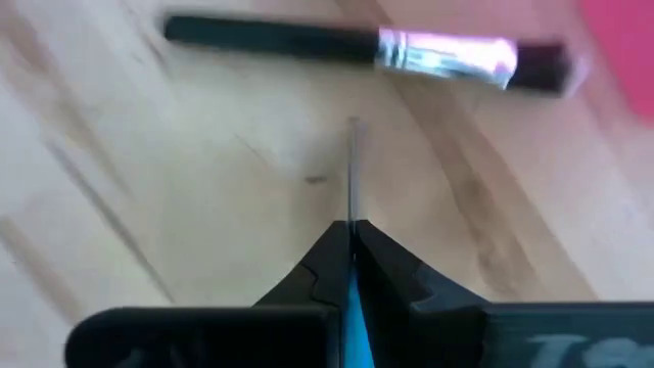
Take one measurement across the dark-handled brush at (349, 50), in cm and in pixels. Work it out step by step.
True size ~ 14.6 cm
Opposite edges: (165, 34), (578, 70)
Size in the image = sqrt((578 - 165)**2 + (70 - 34)**2) = 415 px
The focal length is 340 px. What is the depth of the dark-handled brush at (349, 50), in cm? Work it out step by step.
Depth = focal length * true size / size in the image = 340 * 14.6 / 415 = 12.0 cm
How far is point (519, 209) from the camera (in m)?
0.127
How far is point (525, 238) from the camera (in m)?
0.129
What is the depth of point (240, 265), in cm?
13.4
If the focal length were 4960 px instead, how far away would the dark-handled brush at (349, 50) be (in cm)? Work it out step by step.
Depth = focal length * true size / size in the image = 4960 * 14.6 / 415 = 174.5 cm
